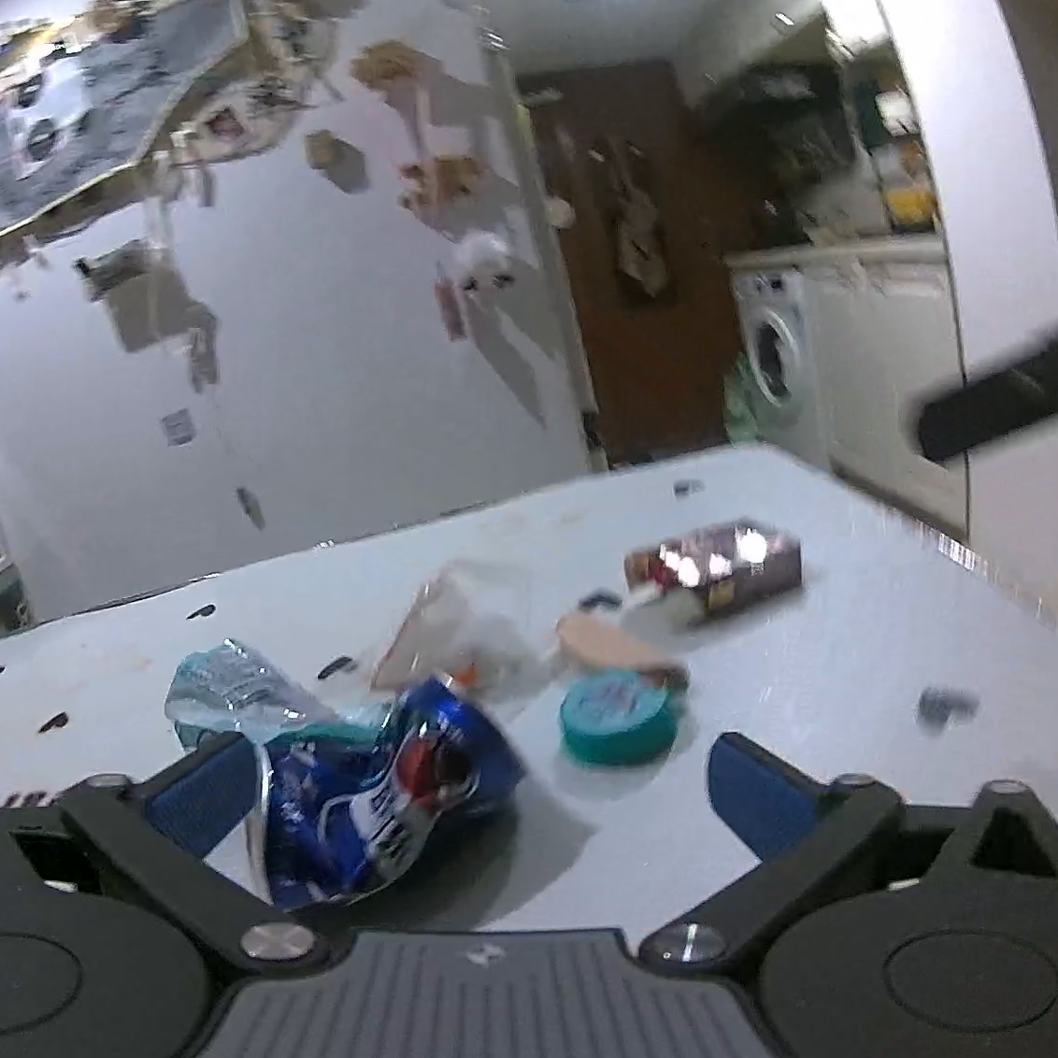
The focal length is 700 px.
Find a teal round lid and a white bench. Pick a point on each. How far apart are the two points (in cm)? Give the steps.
Teal round lid: pixel (617, 722), depth ≈ 27.4 cm
White bench: pixel (906, 642), depth ≈ 28.5 cm
Difference in the image plane ≈ 14.8 cm
Depth difference = 28.5 - 27.4 = 1.1 cm
Total distance = sqrt(difference in the image plane^2 + depth difference^2) = sqrt(14.8^2 + 1.1^2) = 14.8 cm
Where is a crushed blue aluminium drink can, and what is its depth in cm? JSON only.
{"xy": [382, 805], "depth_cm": 22.1}
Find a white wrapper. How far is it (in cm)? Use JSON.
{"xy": [465, 634], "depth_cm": 34.3}
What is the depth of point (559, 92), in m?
2.655
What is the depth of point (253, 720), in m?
0.271
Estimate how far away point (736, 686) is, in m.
0.300
